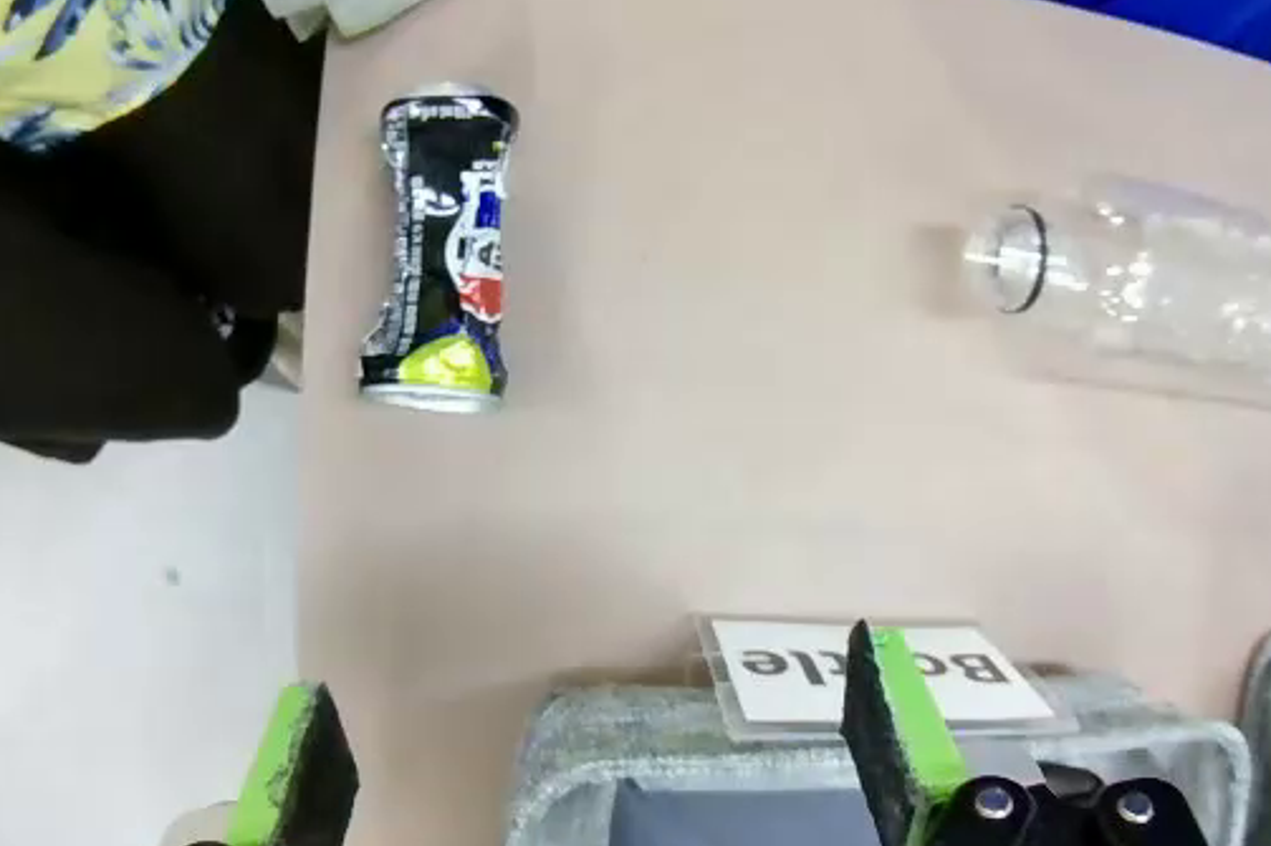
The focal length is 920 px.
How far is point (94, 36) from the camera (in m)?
0.274
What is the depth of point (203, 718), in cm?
112.5
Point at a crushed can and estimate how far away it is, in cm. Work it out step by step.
Position in the image: (443, 256)
Opposite edges: (431, 409), (444, 94)
Size in pixels = √((444 − 431)² + (409 − 94)²) = 315 px
Physical size ≈ 10.9 cm
Distance from the camera = focal length × physical size / size in pixels = 920 × 10.9 / 315 = 31.8 cm
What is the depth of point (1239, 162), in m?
0.362
